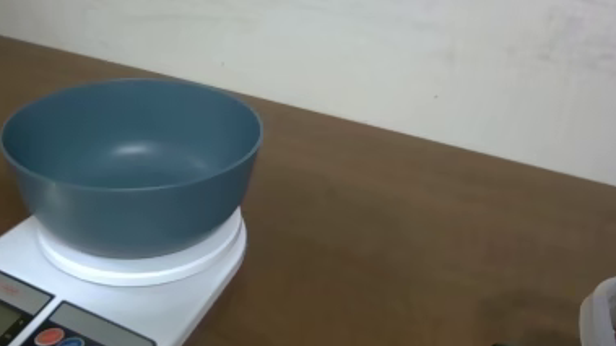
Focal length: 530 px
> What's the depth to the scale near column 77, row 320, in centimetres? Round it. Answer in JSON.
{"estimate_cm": 30}
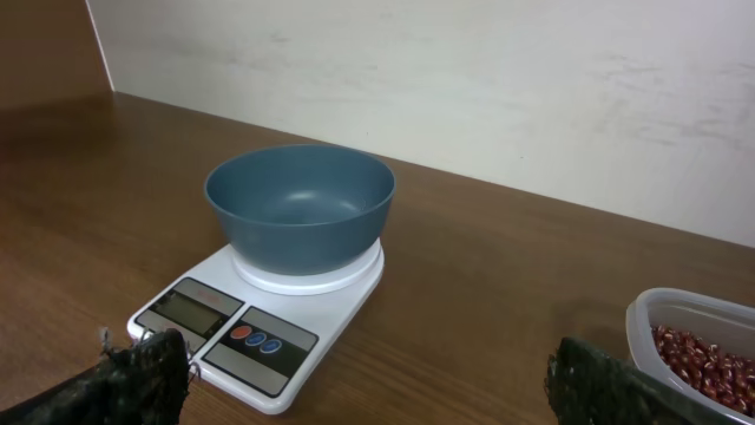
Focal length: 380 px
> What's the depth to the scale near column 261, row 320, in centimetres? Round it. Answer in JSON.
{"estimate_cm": 30}
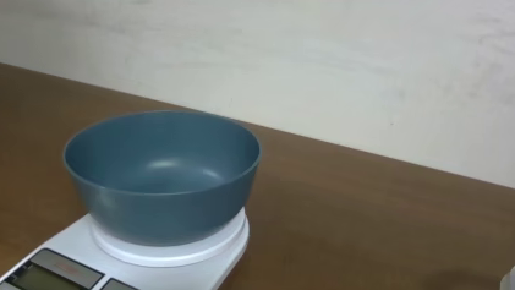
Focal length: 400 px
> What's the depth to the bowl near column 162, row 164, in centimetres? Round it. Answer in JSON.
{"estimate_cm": 42}
